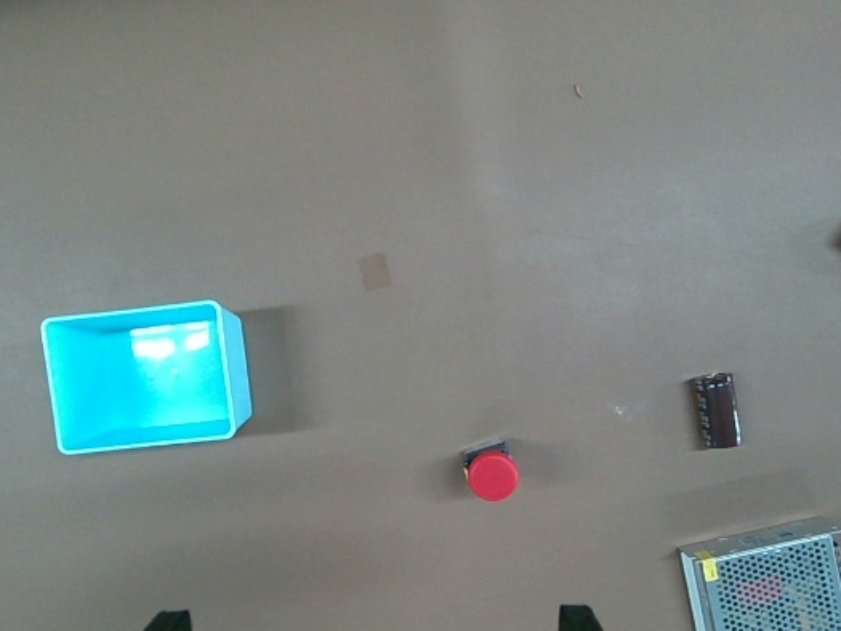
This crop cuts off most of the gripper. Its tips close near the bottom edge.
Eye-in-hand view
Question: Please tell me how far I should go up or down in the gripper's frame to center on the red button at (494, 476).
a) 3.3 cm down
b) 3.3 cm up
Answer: a)

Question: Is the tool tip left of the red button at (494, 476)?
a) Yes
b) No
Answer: a)

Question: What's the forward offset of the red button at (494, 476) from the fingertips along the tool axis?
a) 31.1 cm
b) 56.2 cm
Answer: a)

